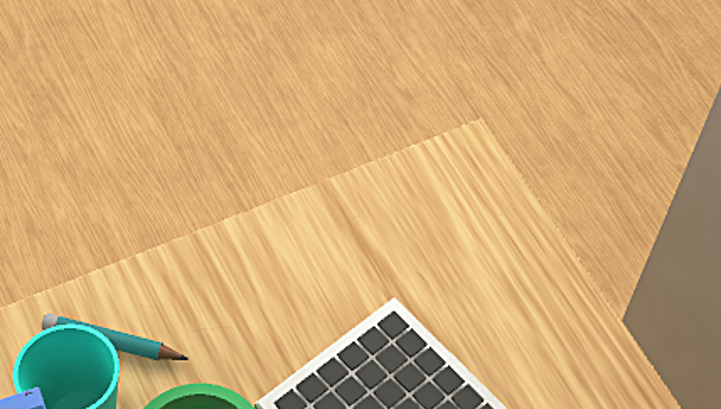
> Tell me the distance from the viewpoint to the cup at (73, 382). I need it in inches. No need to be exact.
Around 38 inches
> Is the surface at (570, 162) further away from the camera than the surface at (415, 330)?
Yep
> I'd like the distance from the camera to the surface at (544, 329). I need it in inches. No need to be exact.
Around 40 inches
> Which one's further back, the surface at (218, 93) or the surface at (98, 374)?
The surface at (218, 93)
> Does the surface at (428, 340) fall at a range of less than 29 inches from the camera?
Nope
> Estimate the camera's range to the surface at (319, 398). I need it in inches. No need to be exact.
Around 38 inches
